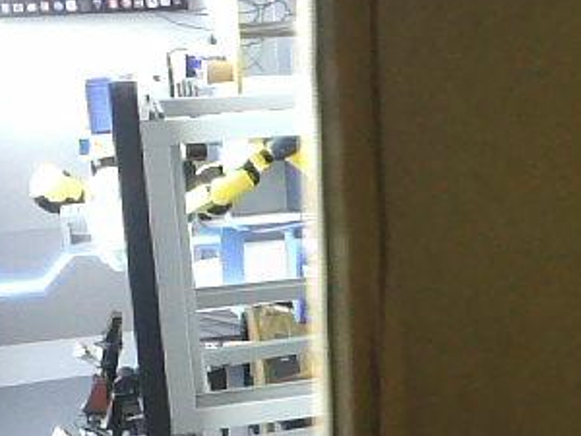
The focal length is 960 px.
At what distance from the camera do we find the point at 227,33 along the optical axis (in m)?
3.304

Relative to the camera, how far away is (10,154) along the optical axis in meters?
5.201

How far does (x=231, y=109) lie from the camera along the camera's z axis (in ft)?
5.994

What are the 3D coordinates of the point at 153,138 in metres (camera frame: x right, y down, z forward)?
(-0.222, -0.129, 1.594)

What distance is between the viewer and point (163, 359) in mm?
1726

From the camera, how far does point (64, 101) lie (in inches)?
202.74

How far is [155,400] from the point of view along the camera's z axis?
1749 millimetres

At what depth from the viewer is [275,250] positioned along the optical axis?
3.743 m

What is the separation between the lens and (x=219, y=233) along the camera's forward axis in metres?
3.648

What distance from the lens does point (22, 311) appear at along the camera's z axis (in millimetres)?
5480
